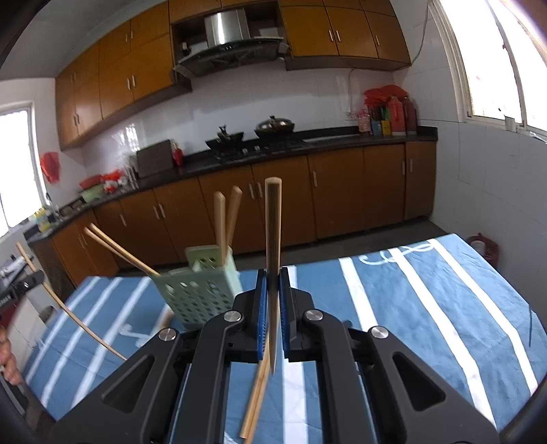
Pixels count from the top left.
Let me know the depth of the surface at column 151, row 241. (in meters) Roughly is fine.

1.6 meters

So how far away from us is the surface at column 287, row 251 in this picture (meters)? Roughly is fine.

1.7 meters

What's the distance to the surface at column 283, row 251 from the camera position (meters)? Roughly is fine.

1.7 meters

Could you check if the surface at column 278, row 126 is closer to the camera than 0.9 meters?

No

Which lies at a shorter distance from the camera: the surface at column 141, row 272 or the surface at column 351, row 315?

The surface at column 351, row 315

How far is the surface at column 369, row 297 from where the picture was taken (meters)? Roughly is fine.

0.4 meters

